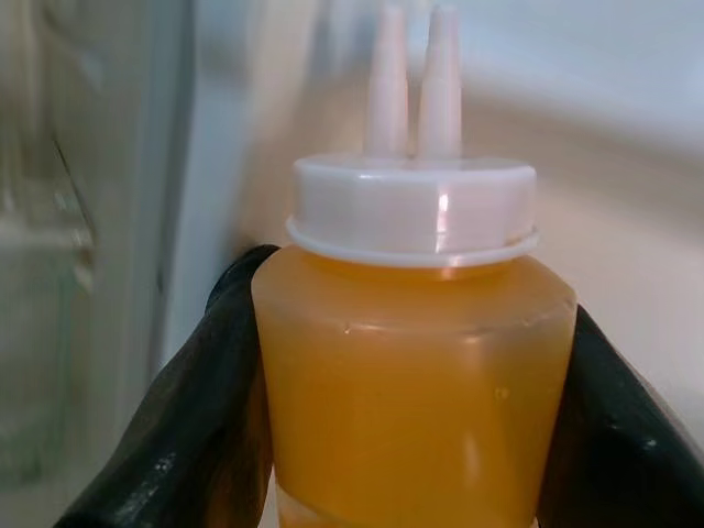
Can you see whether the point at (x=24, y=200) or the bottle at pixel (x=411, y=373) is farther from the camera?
The point at (x=24, y=200)
